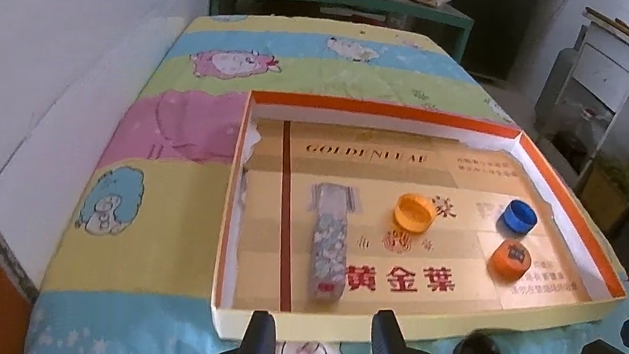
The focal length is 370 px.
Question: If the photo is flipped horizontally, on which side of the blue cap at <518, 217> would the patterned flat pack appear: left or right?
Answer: right

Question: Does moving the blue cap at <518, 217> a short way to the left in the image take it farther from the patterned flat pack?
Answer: no

